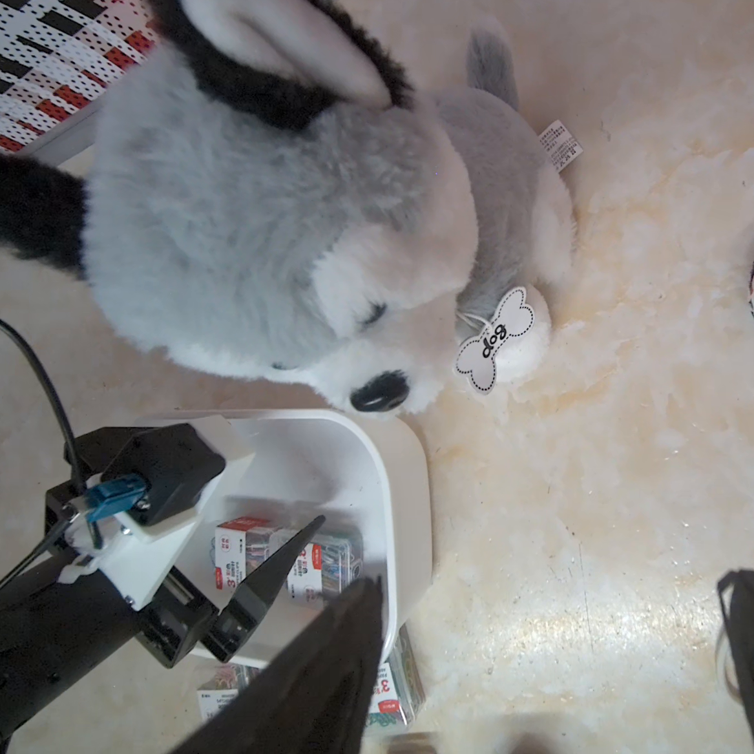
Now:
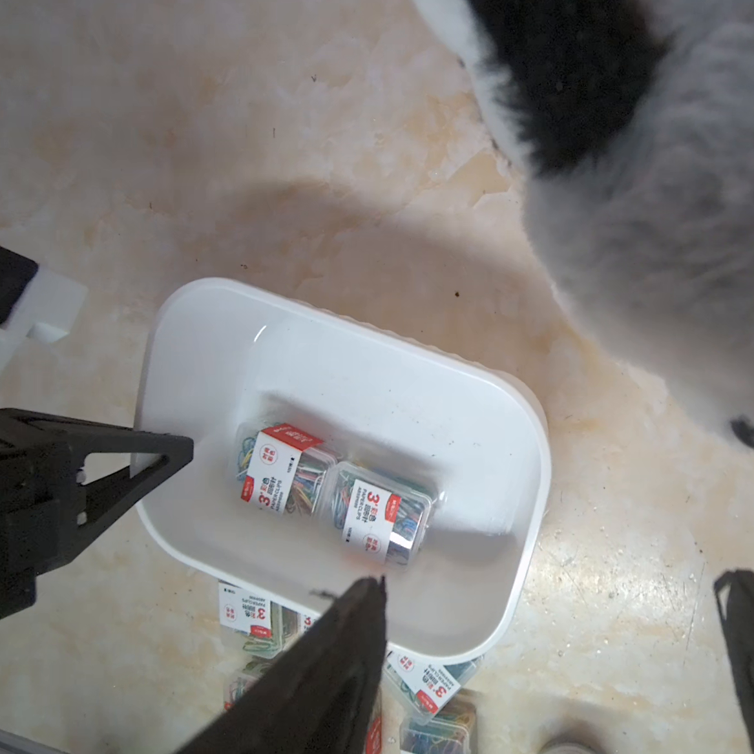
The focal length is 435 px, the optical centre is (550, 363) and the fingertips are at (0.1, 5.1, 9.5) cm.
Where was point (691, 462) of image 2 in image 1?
[542, 456]
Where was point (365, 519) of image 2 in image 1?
[300, 573]
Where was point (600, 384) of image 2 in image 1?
[454, 413]
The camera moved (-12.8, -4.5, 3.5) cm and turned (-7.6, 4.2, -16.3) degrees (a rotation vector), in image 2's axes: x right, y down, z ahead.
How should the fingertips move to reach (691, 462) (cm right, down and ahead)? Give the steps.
Same point in image 1: (542, 456)
Lens distortion: small
With the camera's turn undone = (542, 456) rotated by (7.6, -4.2, 16.3) degrees = (493, 388)
Shift in x = 493 - 691 = -198 px
Pixels from centre = 493 - 550 = -57 px
Depth = (focal length * move right - pixels from centre * move ahead) / shift = (435 * (-12.8) - (-57) * 3.5) / (-198) = (-5568 - (-199.5)) / (-198) = -5368.5 / (-198) = 27.1 cm
Right of the camera ≈ 8.8 cm
Down from the camera ≈ 5.8 cm
From the fingertips = (right, down, depth) - fingertips = (8.8, 5.8, 27.1) - (0.1, 5.1, 9.5) = (8.7, 0.7, 17.6) cm
Would the fingertips close on that exact spot? no
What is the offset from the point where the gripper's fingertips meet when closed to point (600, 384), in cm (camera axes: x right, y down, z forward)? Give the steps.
Same point in image 1: (454, 413)
Lens distortion: small
With the camera's turn undone = (454, 413) rotated by (7.6, -4.2, 16.3) degrees = (418, 322)
Shift in x = 418 - 600 = -182 px
Pixels from centre = 418 - 550 = -132 px
Depth = (focal length * move right - pixels from centre * move ahead) / shift = (435 * (-12.8) - (-132) * 3.5) / (-182) = (-5568 - (-462)) / (-182) = -5106 / (-182) = 28.1 cm
Right of the camera = (x - centre x) * depth / focal length = (600 - 550) * 28.1 / 435 = 3.2 cm
Down from the camera = (y - centre y) * depth / focal length = (384 - 363) * 28.1 / 435 = 1.4 cm
From the fingertips = (right, down, depth) - fingertips = (3.2, 1.4, 28.1) - (0.1, 5.1, 9.5) = (3.1, -3.7, 18.6) cm
Would the fingertips close on that exact spot? no
